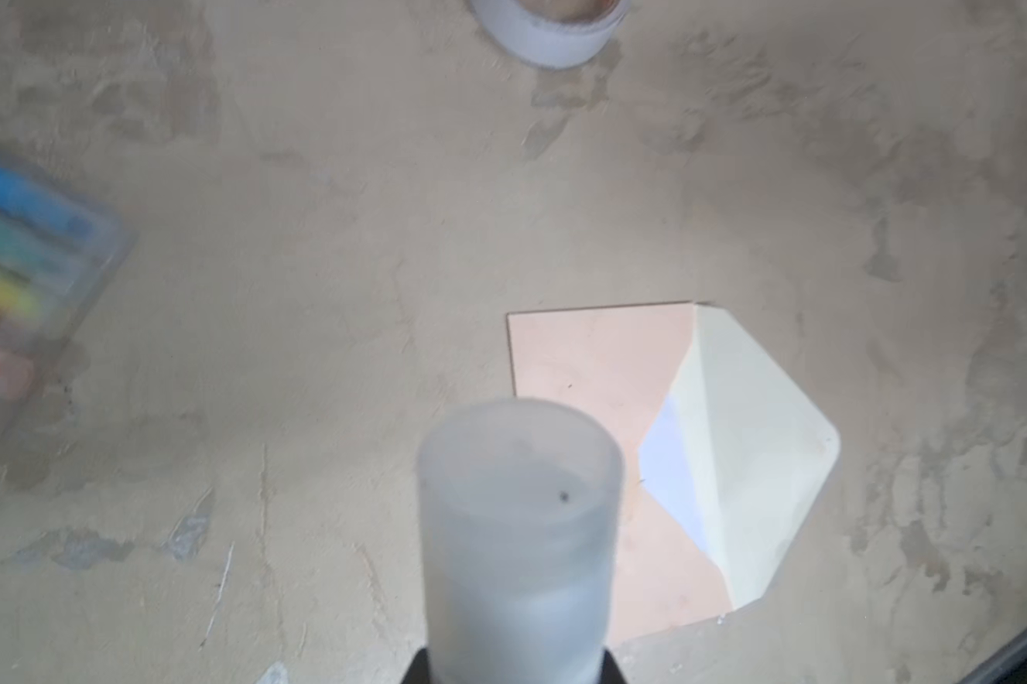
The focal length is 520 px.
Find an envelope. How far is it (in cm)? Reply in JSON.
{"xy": [727, 440], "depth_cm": 29.5}
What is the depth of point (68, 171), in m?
0.218
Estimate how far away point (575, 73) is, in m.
0.293
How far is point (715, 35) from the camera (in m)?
0.326
